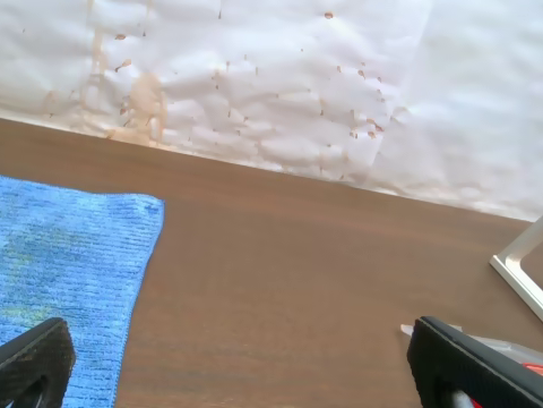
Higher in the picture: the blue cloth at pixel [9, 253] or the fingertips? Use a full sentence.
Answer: The blue cloth at pixel [9, 253] is higher in the picture.
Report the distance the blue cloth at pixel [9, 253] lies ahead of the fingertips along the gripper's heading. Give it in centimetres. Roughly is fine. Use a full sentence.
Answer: Along where the gripper points, the separation between its tips and the blue cloth at pixel [9, 253] is 19 centimetres.
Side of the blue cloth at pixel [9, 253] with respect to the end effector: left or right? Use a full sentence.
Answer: The blue cloth at pixel [9, 253] lies to the gripper's left.
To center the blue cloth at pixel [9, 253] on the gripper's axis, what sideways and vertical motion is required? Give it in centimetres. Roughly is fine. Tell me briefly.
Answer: The gripper should go 22 centimetres left and 11 centimetres down.
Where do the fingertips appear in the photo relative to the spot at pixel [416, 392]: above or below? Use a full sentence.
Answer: The fingertips appear above the spot at pixel [416, 392] in the photo.
